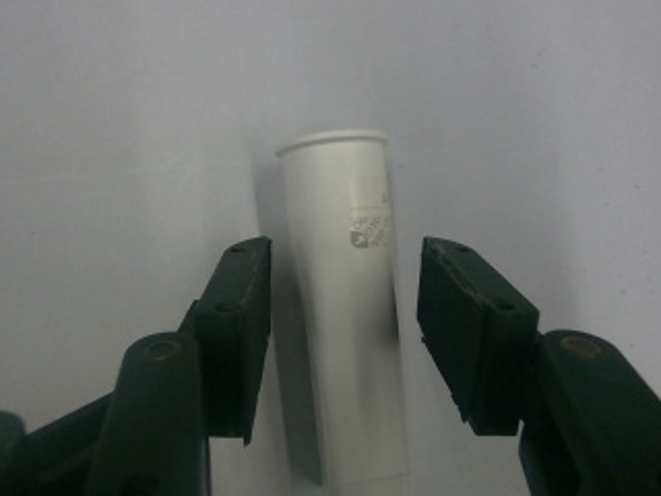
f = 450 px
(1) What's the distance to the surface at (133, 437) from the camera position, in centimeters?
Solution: 4.9
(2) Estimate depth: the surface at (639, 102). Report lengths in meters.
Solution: 0.135
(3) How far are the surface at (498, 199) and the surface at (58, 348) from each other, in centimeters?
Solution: 12.3
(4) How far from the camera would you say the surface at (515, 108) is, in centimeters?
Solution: 12.9
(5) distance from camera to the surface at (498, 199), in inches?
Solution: 5.0
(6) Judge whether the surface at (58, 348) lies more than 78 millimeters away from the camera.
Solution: Yes
